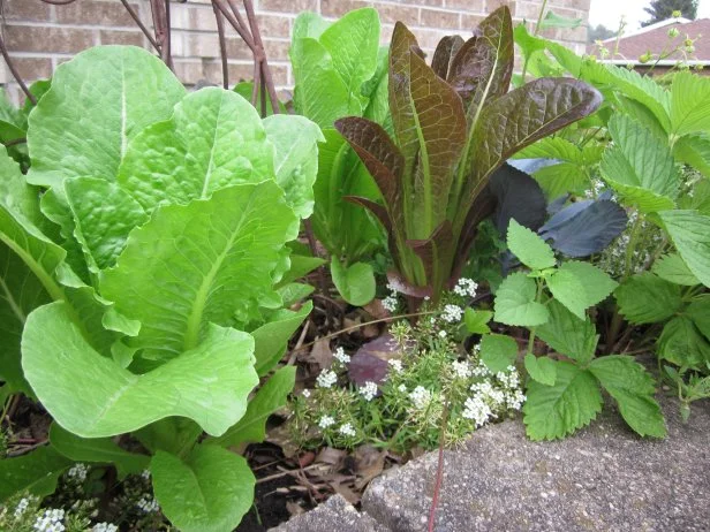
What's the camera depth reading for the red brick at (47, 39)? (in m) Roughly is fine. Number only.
2.1
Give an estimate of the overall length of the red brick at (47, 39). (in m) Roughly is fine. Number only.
0.2
